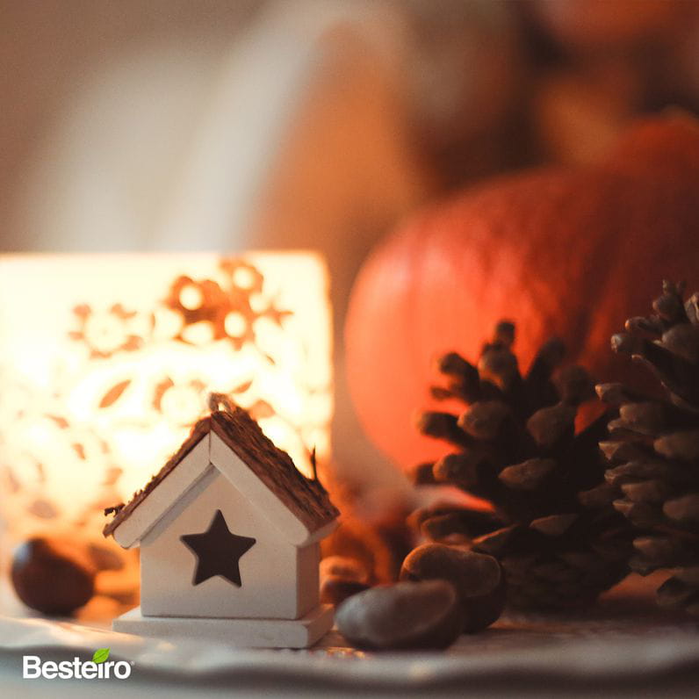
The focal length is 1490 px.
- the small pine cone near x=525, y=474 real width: 0.051 meters
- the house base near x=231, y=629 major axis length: 0.049 meters
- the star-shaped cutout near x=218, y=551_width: 0.017 meters
